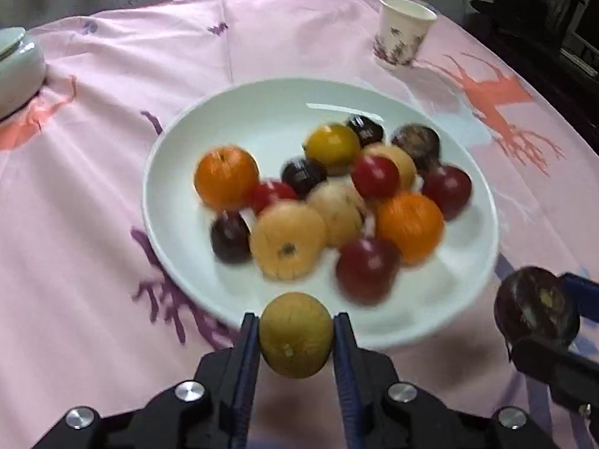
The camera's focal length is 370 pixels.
Which is the smaller object in reality, the pale yellow fruit at pixel <295, 331> or the paper cup at pixel <405, 19>?
1: the paper cup
2: the pale yellow fruit

2

The orange fruit at pixel <226, 172> is where the pale yellow fruit at pixel <295, 331> needs to go. Does it have to move closer to the camera or farther from the camera?
1: farther
2: closer

1

The orange fruit at pixel <226, 172> stays put; if you carried the paper cup at pixel <405, 19> there, would you move it right or left across the image?
1: right
2: left

2

In this image, would the paper cup at pixel <405, 19> be right or left of the pale yellow fruit at pixel <295, 331>?
1: right
2: left

1

Image-space vertical direction needed to move the orange fruit at pixel <226, 172> onto the paper cup at pixel <405, 19>: up or down?
1: down
2: up

2

